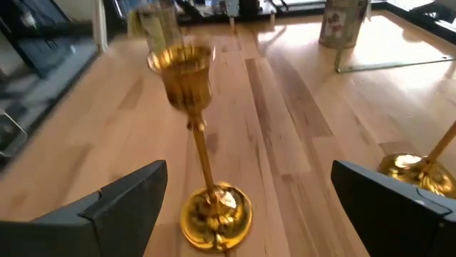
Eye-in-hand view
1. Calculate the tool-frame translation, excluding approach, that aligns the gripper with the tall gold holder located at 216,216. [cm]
left 2.5, then down 8.6
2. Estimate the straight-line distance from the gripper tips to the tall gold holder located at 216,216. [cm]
11.0
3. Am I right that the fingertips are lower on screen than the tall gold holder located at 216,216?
no
